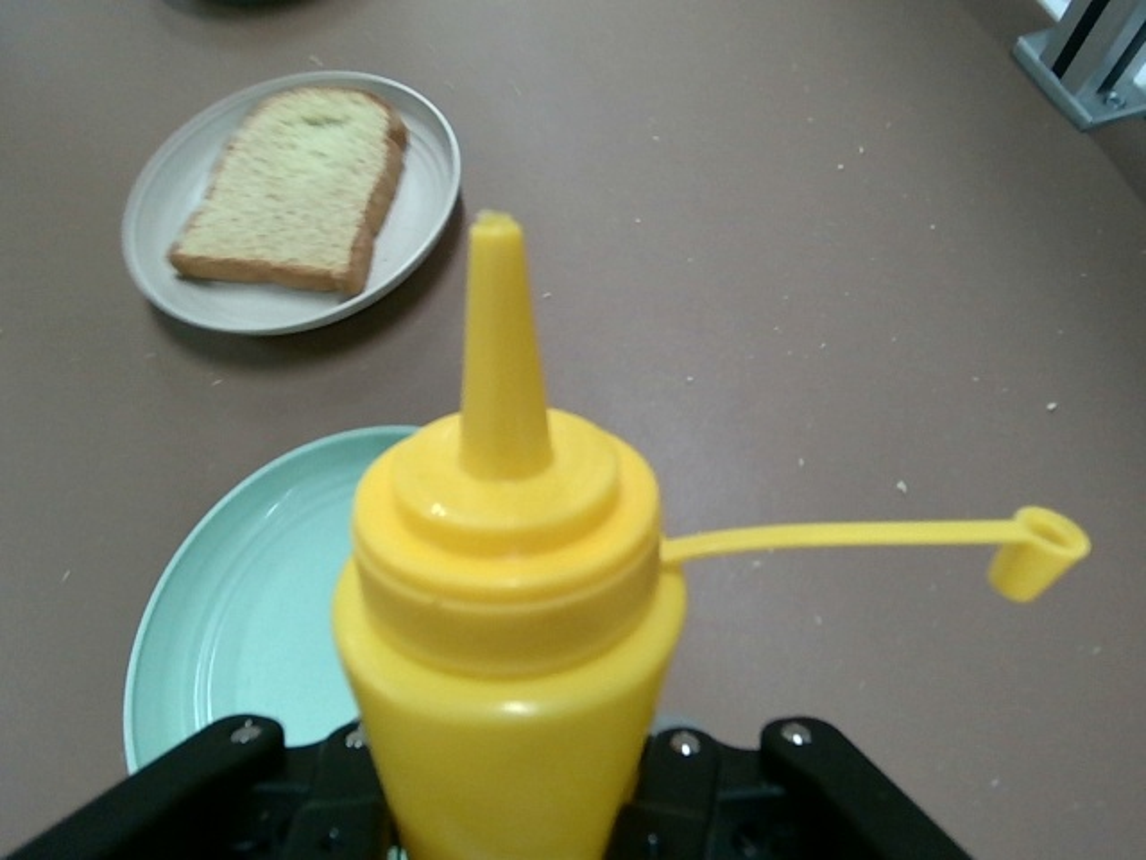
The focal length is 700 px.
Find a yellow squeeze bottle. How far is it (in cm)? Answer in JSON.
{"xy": [511, 610], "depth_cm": 8.0}
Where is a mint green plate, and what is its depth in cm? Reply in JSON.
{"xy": [233, 640], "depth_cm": 31.0}
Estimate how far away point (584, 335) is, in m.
0.373
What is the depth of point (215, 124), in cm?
43.8
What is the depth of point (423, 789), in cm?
9.0
